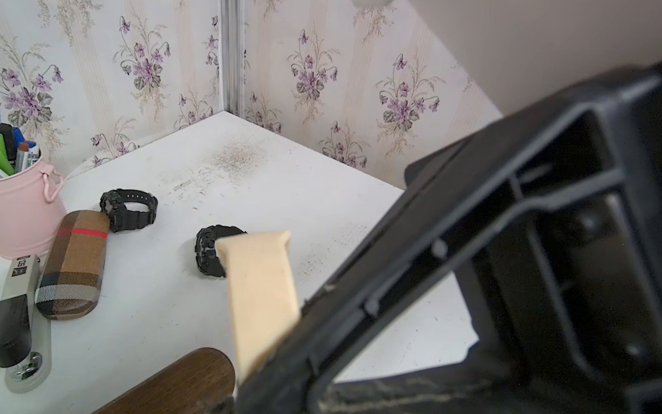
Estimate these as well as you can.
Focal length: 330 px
[request] what's the real distance point (284, 53) to point (91, 340)
Answer in a sentence.
[reply] The straight-line distance between point (284, 53) and point (91, 340) is 64.2 cm.
[request] camera-to-point (395, 48) minus camera-to-point (12, 69)? Answer in a sentence.
[reply] The additional distance from the camera to point (395, 48), beyond point (12, 69), is 21.2 cm.
[request] Is point (284, 53) less than 40 cm from the camera? (Y/N)
[reply] N.
[request] Work out whether point (91, 340) or point (577, 320) is the more distant one. Answer in a sentence.
[reply] Of the two, point (91, 340) and point (577, 320), the farther is point (91, 340).
[request] How far from the camera would you say point (380, 64) is? Answer in a sentence.
[reply] Relative to the camera, point (380, 64) sits at a depth of 66.1 cm.
